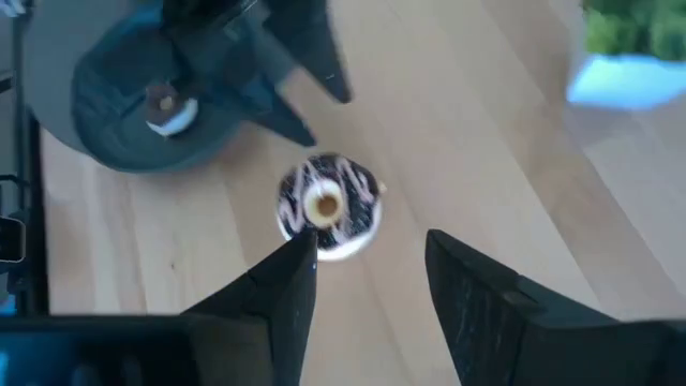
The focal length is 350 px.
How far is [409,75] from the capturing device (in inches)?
12.16

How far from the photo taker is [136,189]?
0.33 metres

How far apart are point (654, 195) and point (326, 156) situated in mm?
239

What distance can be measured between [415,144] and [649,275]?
0.601ft

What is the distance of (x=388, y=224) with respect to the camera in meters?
0.27

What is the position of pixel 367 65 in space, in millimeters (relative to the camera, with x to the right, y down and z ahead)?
(22, -116, 319)

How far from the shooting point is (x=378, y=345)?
24.7 centimetres

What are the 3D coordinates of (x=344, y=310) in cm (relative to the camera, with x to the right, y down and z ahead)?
(0.1, 8.8, 25.9)

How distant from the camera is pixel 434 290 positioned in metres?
0.10

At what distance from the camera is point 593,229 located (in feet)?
0.81

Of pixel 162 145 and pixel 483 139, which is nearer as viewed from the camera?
pixel 483 139

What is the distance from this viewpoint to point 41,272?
1.044 feet

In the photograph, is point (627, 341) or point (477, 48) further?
point (477, 48)

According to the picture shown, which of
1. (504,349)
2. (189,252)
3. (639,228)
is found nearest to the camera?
(504,349)

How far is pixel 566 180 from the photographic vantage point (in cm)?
25.9

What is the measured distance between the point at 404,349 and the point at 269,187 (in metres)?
0.17

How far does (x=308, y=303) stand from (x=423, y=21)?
0.31m

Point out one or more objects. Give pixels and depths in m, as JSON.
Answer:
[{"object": "donut", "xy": [327, 207], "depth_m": 0.265}]
